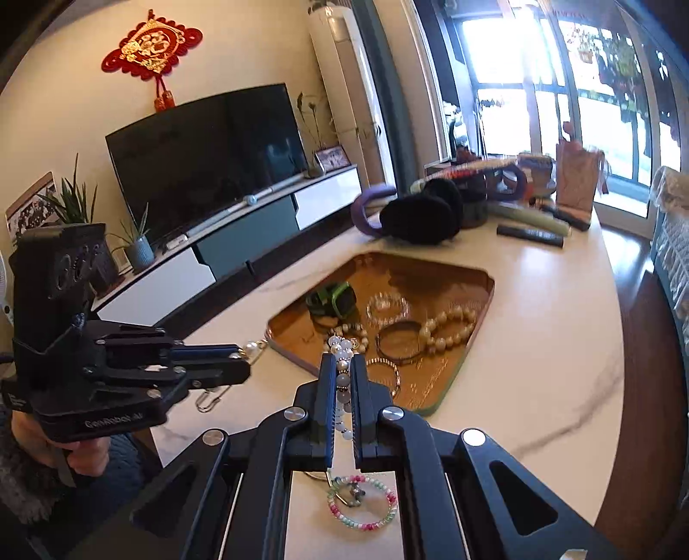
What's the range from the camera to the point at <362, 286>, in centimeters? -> 41.6 centimeters.
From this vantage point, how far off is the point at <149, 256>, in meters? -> 0.929 meters.
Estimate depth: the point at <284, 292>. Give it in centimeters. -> 45.6 centimeters.
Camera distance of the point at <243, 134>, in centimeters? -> 118.0 centimeters.
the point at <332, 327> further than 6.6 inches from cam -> Yep.
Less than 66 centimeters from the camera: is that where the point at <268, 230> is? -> Nope.
